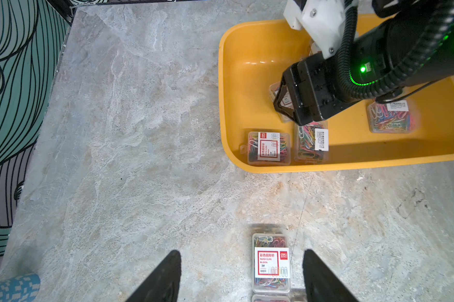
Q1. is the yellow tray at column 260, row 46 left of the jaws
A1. no

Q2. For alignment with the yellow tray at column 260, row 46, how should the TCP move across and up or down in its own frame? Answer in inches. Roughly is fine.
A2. right: 1 in, up: 5 in

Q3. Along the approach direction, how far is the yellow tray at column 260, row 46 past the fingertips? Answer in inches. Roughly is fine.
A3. 13 in

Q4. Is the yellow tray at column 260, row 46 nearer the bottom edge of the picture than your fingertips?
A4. no

